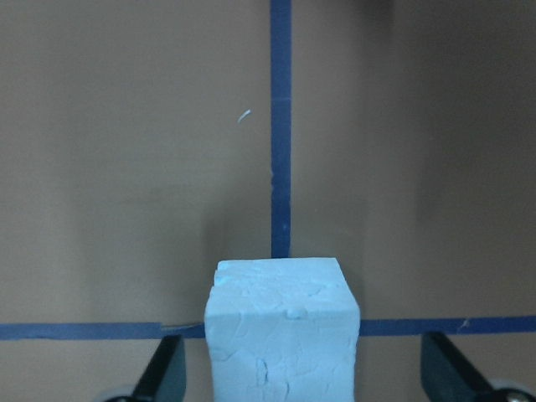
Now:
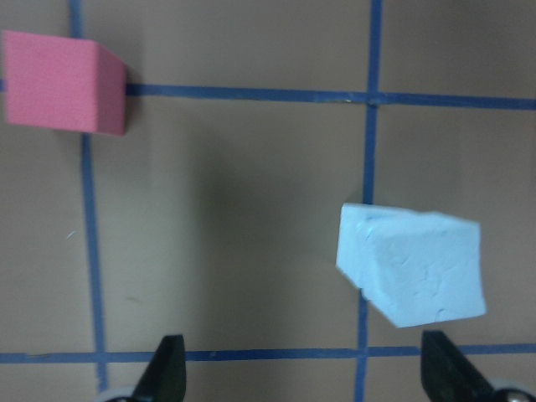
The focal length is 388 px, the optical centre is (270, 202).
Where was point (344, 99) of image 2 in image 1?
out of view
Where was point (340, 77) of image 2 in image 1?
out of view
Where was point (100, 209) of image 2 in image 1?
[297, 63]
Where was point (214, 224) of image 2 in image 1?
[499, 88]
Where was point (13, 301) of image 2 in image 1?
[145, 231]
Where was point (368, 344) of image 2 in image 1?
out of view
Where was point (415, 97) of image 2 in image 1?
out of view
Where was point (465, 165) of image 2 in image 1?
out of view
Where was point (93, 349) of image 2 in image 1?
hidden
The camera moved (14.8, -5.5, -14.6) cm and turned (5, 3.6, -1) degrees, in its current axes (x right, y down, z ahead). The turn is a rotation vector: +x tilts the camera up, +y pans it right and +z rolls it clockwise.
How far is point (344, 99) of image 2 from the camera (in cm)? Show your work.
Match in image 1: out of view, so can't triangulate
Estimated depth ~ 33.8 cm
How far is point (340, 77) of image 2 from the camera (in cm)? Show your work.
Match in image 1: out of view, so can't triangulate
Estimated depth ~ 33.5 cm
